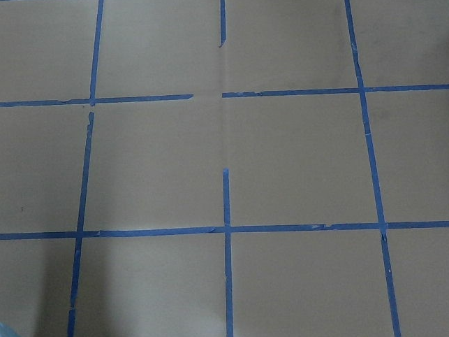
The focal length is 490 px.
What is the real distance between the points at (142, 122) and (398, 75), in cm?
46.8
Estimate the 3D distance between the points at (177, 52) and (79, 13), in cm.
22.4
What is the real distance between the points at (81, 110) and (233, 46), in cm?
30.6
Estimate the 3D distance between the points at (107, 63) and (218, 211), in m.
0.35
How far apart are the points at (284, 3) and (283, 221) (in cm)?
42.3
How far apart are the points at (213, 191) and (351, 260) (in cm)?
24.1
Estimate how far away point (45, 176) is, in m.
0.84
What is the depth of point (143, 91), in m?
0.90
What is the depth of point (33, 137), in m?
0.87
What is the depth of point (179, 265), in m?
0.77
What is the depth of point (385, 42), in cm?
91.1
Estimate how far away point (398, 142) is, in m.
0.83
